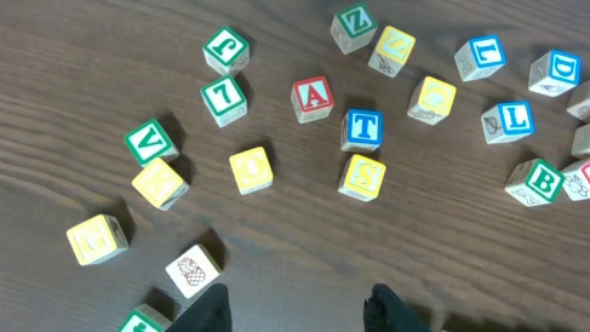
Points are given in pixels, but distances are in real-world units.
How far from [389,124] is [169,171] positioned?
0.668 ft

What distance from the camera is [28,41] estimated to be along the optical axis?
1.184 feet

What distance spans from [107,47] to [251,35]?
0.135 m

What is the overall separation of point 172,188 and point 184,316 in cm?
25.1

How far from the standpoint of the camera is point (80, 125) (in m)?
0.349

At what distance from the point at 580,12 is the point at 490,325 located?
0.341 m

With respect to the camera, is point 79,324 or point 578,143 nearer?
point 79,324

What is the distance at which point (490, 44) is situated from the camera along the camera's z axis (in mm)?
365

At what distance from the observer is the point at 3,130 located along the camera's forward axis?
34.2 centimetres

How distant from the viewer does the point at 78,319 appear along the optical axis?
0.316 meters

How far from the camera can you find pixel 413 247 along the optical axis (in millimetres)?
351

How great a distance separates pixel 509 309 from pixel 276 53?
31.6 centimetres

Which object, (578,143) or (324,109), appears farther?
(578,143)

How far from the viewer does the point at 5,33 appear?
361mm

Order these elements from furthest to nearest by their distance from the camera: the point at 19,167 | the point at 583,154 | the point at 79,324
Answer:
the point at 583,154 → the point at 19,167 → the point at 79,324

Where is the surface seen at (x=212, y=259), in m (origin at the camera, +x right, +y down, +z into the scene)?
(-0.067, 0.076, 0.318)

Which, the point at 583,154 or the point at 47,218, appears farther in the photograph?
the point at 583,154

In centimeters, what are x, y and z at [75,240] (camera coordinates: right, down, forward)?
(-16.8, 5.7, 29.9)

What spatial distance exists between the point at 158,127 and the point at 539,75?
14.09 inches

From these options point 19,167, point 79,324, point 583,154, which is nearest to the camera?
point 79,324

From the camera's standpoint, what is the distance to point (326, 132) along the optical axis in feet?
1.201

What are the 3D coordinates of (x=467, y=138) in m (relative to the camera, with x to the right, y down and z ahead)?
(0.165, -0.026, 0.377)

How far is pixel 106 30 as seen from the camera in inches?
14.53
